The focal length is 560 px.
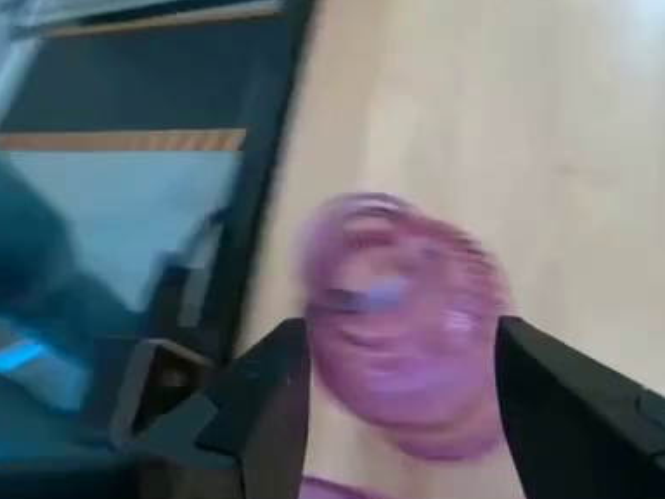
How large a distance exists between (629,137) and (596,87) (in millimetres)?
33

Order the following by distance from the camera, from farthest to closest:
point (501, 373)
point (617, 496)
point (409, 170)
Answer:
point (409, 170)
point (501, 373)
point (617, 496)

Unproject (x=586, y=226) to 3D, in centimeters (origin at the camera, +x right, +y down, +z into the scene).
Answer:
(10.8, -1.0, 23.8)

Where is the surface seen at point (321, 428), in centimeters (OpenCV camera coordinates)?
(-0.5, 7.6, 23.6)

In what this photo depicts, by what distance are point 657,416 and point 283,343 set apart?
5.4 centimetres

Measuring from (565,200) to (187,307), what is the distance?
177 mm

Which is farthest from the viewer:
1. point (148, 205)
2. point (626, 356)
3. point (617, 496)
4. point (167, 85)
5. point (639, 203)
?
point (167, 85)

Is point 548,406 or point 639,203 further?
point 639,203

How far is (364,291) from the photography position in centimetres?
13.4

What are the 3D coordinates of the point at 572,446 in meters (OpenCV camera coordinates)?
(0.032, 0.026, 0.074)

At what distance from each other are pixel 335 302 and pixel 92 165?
1.574 metres

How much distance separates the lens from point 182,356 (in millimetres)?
237

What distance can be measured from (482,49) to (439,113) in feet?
0.149

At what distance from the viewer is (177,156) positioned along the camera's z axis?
1457 millimetres

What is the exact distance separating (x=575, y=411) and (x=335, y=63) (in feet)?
0.949

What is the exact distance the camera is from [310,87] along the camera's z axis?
327 mm

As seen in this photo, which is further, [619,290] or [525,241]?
[525,241]

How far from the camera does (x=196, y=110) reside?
1.502 m

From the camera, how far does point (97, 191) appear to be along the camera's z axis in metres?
1.493

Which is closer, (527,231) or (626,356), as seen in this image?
(626,356)

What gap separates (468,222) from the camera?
0.256m

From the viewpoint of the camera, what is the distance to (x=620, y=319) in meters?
0.217

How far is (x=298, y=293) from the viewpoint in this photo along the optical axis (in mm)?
269
